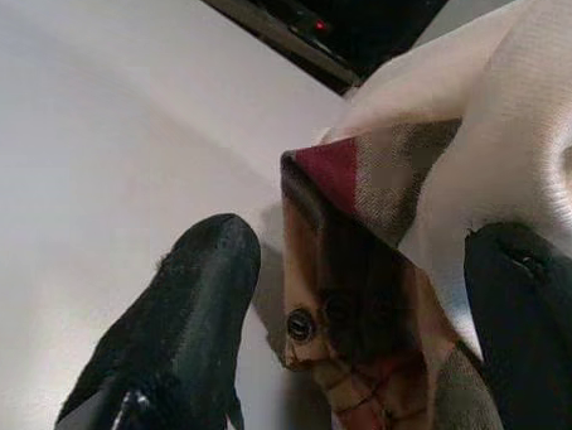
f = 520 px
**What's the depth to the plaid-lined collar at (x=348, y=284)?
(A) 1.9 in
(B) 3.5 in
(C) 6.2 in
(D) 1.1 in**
C

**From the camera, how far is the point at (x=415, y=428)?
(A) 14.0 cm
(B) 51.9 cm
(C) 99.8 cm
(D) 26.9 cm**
A

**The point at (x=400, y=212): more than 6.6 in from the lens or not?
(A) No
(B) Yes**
A

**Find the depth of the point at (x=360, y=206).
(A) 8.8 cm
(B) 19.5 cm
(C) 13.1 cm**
C

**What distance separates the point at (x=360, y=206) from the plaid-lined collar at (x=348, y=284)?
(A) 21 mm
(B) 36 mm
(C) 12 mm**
B

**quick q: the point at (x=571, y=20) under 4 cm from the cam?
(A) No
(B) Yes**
A

